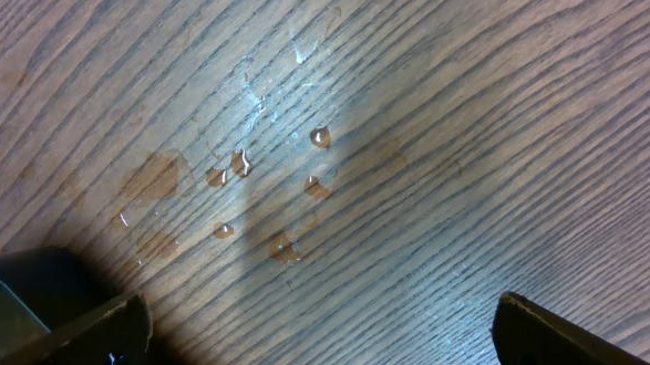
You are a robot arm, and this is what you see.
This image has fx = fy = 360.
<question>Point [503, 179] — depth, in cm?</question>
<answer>16.5 cm.</answer>
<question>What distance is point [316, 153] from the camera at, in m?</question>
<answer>0.167 m.</answer>
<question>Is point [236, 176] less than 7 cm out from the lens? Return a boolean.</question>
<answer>False</answer>
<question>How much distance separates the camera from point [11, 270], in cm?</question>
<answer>14.5 cm.</answer>
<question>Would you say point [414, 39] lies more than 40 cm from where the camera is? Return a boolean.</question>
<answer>False</answer>
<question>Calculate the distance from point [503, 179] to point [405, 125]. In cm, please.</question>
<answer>5.1 cm.</answer>
